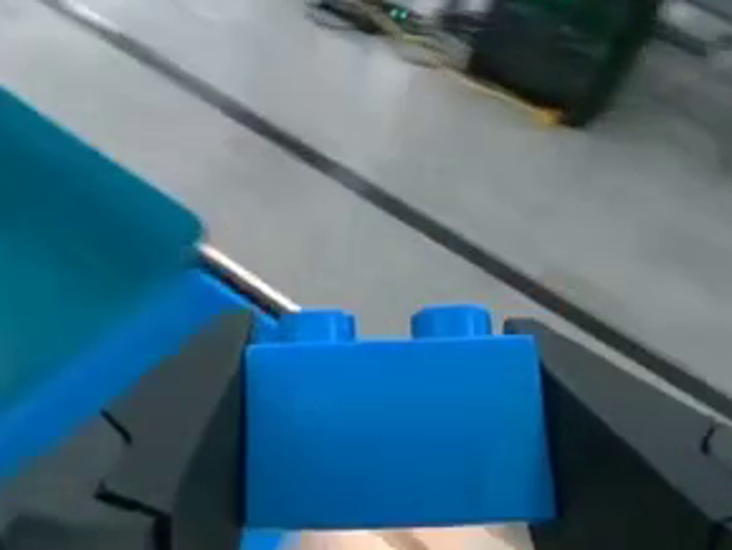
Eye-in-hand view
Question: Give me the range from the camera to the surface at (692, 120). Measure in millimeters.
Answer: 3160 millimeters, roughly.

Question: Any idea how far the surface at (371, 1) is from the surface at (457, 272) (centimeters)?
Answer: About 144.9 centimeters, straight-line.

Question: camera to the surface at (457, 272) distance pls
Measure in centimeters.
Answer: I'd say 202.1 centimeters.

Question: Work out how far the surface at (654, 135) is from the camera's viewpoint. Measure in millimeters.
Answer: 2952 millimeters from the camera.

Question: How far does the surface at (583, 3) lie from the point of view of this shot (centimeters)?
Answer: Approximately 267.6 centimeters.

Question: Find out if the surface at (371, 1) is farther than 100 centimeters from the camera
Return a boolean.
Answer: true

